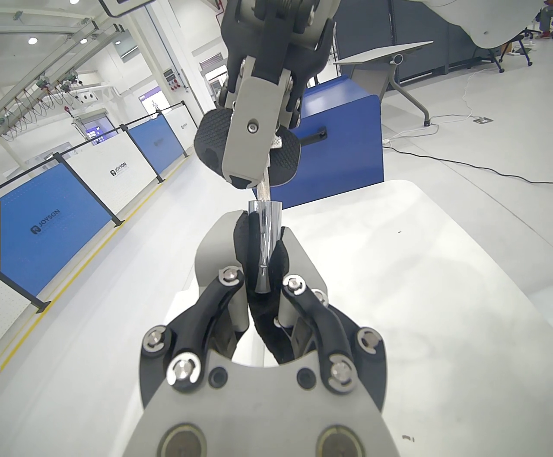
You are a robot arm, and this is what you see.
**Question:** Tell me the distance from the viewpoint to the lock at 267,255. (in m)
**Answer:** It's 0.113 meters away.

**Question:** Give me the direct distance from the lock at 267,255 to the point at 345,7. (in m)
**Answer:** Roughly 4.347 meters.

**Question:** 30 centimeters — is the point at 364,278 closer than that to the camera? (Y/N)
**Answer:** N

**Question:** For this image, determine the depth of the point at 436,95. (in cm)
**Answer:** I'd say 248.6 centimeters.

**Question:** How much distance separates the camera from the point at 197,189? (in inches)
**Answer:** 116.5 inches or so.

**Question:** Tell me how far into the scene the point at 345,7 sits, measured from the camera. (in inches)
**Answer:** I'd say 107.7 inches.

